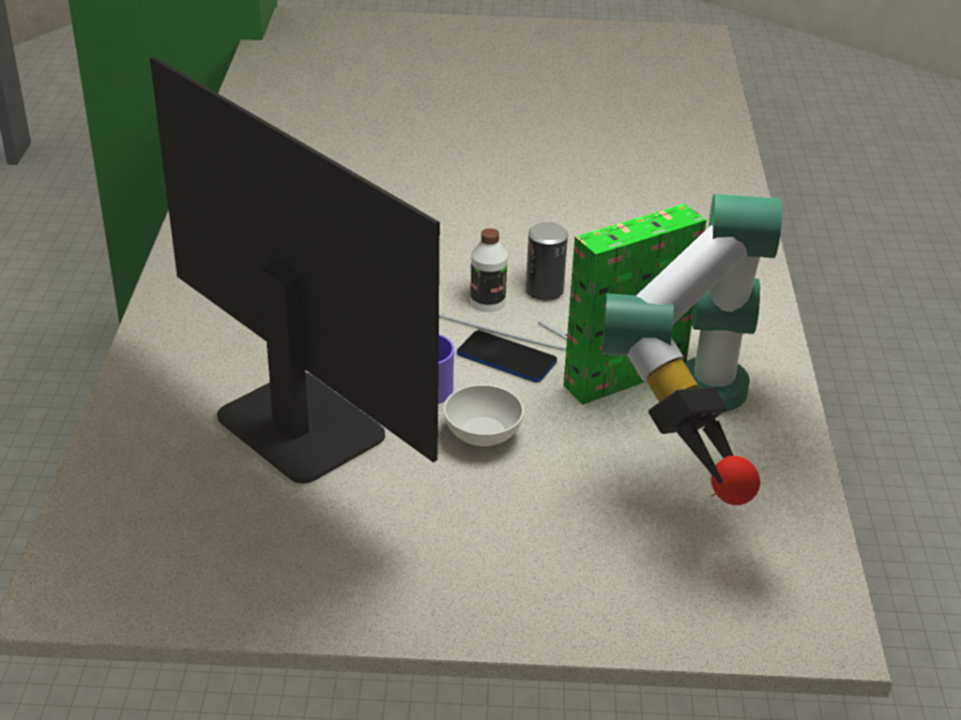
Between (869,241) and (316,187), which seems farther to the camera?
(869,241)

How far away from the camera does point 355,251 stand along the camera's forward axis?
1.78m

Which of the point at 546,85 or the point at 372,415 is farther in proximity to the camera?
the point at 546,85

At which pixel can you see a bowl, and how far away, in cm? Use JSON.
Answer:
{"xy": [483, 414], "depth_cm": 211.7}

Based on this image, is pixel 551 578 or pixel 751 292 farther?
pixel 751 292

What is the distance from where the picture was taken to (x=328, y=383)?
6.463 feet

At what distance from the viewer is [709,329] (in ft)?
6.83

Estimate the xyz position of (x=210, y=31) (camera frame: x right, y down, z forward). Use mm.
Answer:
(-610, -744, 3181)

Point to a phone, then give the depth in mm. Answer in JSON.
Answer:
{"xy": [507, 356], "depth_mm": 2234}

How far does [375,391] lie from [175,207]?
0.47 metres

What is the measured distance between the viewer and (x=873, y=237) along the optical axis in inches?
170.74

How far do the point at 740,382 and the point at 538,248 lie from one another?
406mm

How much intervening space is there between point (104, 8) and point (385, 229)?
1.74 meters

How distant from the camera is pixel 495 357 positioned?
7.322 feet

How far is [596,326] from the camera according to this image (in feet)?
6.80

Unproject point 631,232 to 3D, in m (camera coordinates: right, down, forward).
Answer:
(0.218, -0.186, 2.039)

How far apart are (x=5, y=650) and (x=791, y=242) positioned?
306.4 centimetres

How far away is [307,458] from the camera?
2.02m

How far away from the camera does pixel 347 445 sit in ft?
6.72
